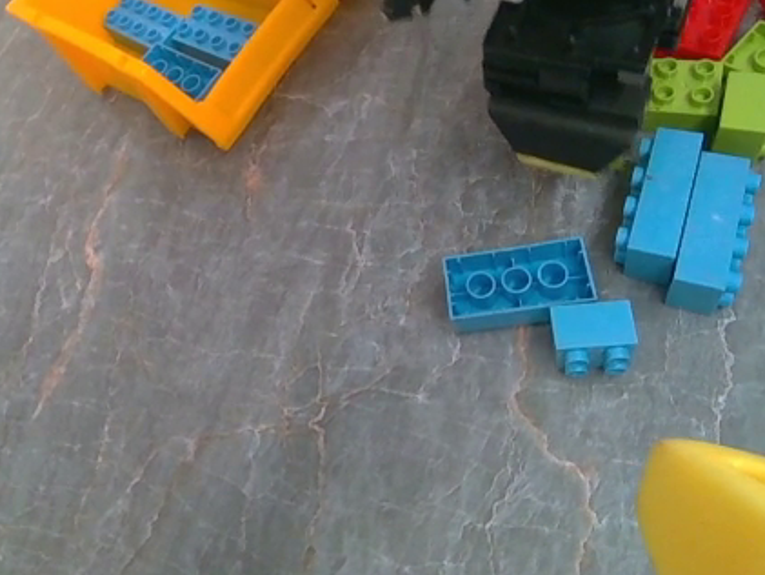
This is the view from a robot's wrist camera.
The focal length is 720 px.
Which way does the blue lego at [593, 335] travel if it's shoved inward, toward the photo's middle, left or right?
Left.
If this photo were printed on thin paper, held up to a light and viewed from the back, on which side would the blue lego at [593, 335] be: left or right?
Left.
For 'the gripper does not have the blue brick at [504, 286] on its ___ side' to be inaccurate in the camera view, which word goes in the blank, left or right?
Right.
